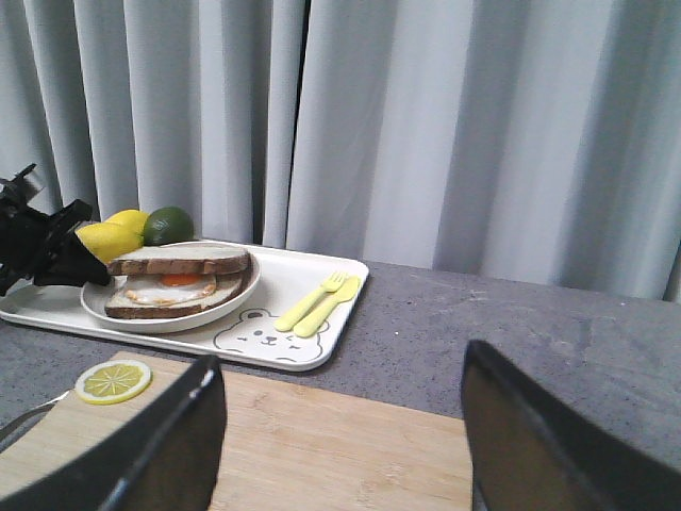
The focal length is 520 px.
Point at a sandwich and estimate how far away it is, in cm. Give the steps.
Pixel: (178, 281)
Endpoints: (124, 283), (248, 279)
Span in pixels = sqrt((248 - 124)**2 + (283 - 279)**2) = 124 px
Actual span ~ 13.9 cm
Distance from the camera = focal length * actual span / span in pixels = 520 * 13.9 / 124 = 58.3 cm
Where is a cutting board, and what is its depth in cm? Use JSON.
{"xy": [305, 447], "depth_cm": 38.9}
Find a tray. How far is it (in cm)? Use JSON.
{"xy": [245, 335], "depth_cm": 55.5}
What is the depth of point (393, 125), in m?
0.75
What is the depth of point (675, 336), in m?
0.60
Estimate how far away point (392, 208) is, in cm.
78.5
